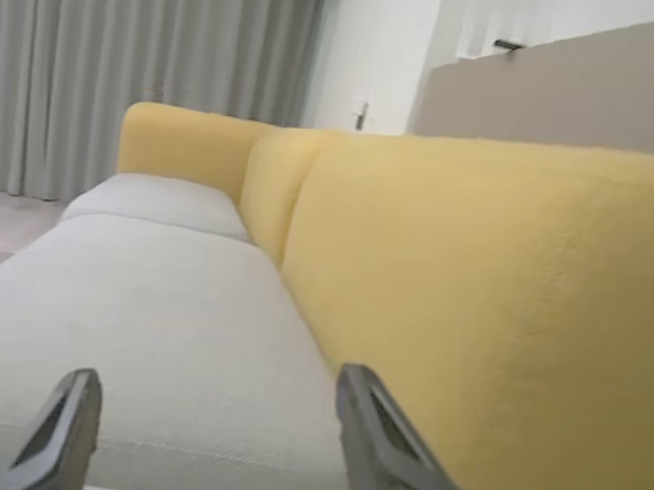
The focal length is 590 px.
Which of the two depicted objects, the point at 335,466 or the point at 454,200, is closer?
the point at 335,466

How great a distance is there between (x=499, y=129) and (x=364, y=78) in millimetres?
1139

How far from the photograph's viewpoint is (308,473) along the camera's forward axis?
562 millimetres

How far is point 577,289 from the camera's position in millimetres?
531

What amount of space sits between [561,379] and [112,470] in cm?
40.3

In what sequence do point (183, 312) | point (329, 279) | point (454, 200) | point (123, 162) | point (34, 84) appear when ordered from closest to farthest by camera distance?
1. point (454, 200)
2. point (183, 312)
3. point (329, 279)
4. point (123, 162)
5. point (34, 84)

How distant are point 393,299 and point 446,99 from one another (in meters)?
1.013

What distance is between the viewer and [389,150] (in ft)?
3.513

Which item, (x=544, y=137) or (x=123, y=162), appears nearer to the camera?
(x=544, y=137)

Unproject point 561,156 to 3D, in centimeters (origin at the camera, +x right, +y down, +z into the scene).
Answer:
(21.9, -8.0, 63.3)

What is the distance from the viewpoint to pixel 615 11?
4.778ft

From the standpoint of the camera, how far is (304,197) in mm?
1498

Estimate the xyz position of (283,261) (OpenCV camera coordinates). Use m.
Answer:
(-0.119, 0.046, 1.624)

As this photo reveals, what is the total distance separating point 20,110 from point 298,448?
131.63 inches

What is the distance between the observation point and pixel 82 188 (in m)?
3.406

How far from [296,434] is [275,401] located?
0.056 m

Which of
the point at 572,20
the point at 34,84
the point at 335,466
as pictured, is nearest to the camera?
the point at 335,466

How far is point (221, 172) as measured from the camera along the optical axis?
2.726 m

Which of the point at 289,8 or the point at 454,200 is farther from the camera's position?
the point at 289,8

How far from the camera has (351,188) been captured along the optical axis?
43.69 inches

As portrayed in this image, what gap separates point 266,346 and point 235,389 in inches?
6.55

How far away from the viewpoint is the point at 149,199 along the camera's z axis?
6.186ft

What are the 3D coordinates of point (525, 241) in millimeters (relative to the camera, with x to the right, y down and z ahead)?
(171, 0, 565)
